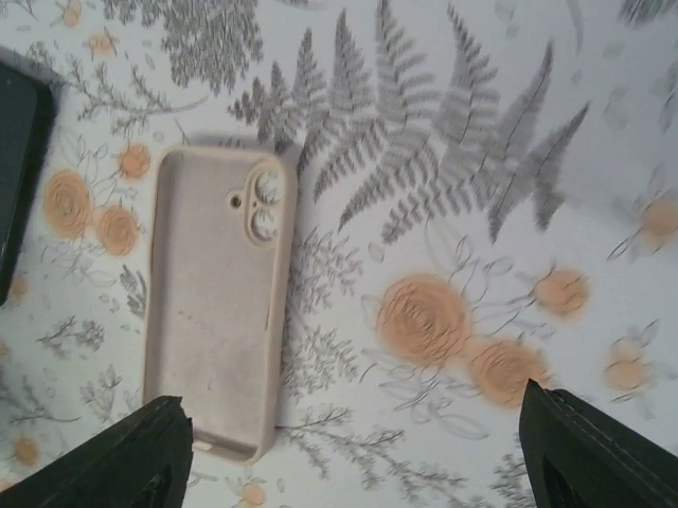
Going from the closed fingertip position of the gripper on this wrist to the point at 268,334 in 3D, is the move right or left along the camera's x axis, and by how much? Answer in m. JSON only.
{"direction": "left", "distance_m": 0.038}

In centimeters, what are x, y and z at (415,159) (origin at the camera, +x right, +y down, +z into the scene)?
(3.3, -4.0, 19.2)

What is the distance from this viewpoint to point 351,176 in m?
0.203

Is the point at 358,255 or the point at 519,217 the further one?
the point at 358,255

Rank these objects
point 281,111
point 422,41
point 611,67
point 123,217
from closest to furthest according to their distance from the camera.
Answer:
1. point 611,67
2. point 422,41
3. point 281,111
4. point 123,217

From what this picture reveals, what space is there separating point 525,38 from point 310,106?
9.3 cm

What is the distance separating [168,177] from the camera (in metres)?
0.240

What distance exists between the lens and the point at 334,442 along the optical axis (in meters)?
0.214

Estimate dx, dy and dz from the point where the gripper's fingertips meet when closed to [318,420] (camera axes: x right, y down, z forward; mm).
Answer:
(-15, 45, 122)

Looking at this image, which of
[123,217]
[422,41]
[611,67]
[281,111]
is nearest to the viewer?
[611,67]

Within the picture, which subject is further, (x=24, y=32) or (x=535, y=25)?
(x=24, y=32)

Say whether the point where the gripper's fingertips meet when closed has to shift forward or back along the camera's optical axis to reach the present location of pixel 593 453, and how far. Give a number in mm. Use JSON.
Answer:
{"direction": "back", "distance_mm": 25}

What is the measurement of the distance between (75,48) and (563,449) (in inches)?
11.76

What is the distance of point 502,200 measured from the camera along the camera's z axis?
0.592 feet

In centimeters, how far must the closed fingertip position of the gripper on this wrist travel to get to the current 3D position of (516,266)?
11.2

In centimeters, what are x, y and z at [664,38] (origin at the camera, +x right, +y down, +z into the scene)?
(11.6, -7.7, 15.7)

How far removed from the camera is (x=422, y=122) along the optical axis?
0.190m

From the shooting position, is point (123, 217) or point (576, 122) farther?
point (123, 217)

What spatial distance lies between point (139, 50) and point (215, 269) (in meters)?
0.123

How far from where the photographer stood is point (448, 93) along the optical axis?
0.610 ft

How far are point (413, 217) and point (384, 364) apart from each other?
0.067 metres

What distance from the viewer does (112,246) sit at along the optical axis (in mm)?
257

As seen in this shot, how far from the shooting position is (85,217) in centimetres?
26.3

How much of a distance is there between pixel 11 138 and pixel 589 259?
12.18 inches

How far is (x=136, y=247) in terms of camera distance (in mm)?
251

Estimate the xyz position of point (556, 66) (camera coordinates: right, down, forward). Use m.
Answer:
(0.083, -0.072, 0.170)

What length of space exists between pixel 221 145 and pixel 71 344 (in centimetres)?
15.5
